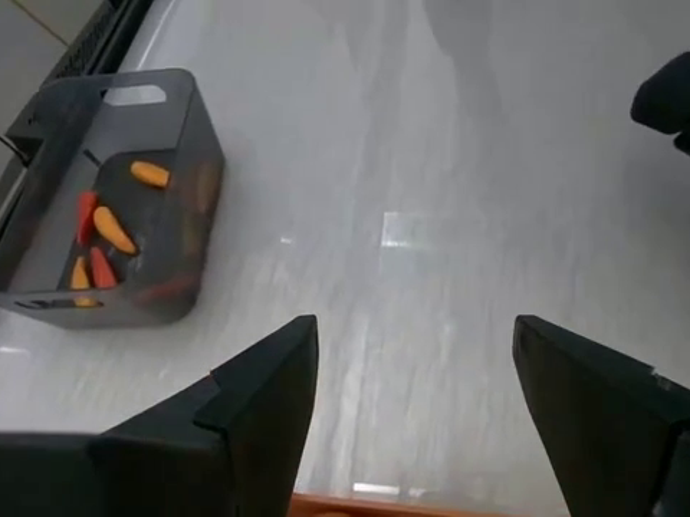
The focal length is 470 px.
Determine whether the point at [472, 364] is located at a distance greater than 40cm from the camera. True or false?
false
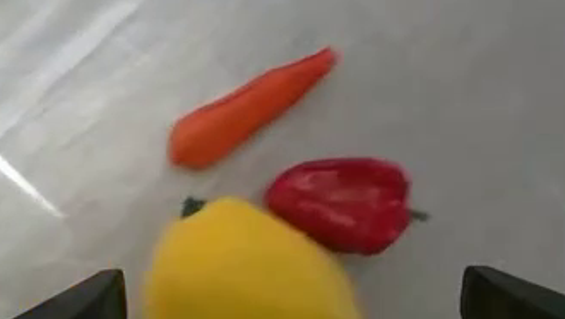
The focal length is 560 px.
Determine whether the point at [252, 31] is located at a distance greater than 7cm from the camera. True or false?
true
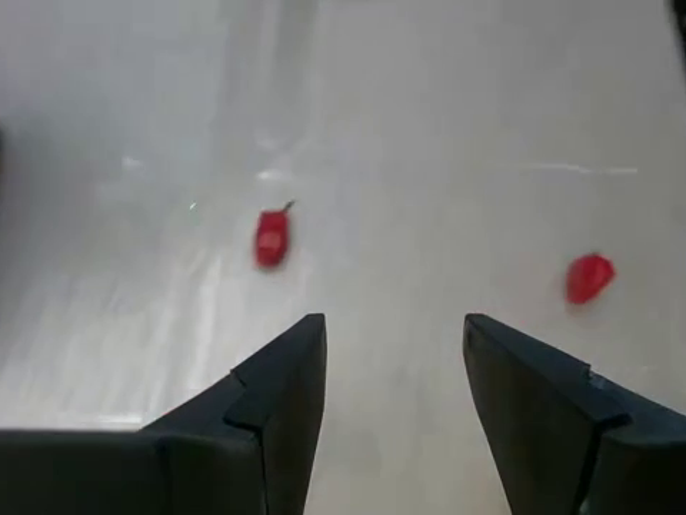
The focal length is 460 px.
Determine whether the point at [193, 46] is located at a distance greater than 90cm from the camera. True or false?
false
